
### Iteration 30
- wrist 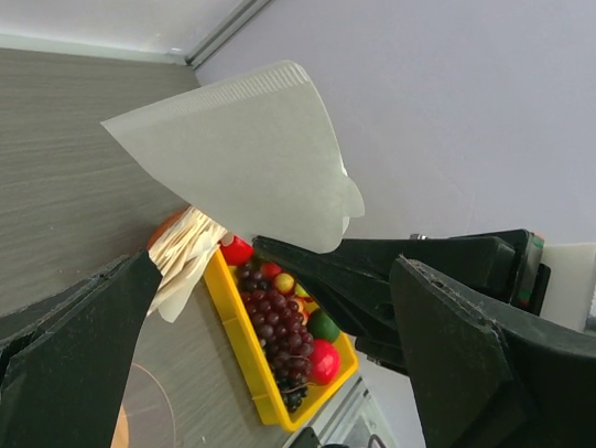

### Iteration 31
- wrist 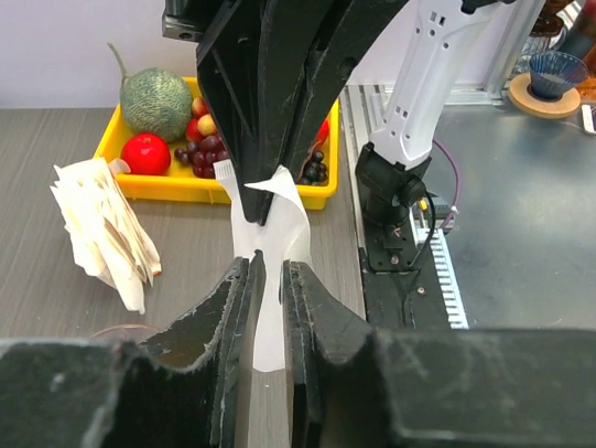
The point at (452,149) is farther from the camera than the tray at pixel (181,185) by one hundred thirty-four millimetres.
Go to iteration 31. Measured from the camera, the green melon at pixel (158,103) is six hundred fifty-six millimetres away.
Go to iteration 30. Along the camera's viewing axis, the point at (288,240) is two hundred eighteen millimetres out.
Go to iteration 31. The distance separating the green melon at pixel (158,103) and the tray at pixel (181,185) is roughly one hundred forty-two millimetres.
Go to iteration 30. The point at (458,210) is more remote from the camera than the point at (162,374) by one hundred seventy-two millimetres.
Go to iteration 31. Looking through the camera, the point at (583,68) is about seven hundred sixty-six millimetres away.
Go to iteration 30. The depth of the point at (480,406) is ninety millimetres.
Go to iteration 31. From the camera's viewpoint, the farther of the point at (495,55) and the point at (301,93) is the point at (495,55).
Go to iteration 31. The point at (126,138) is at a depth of seven hundred seventeen millimetres.
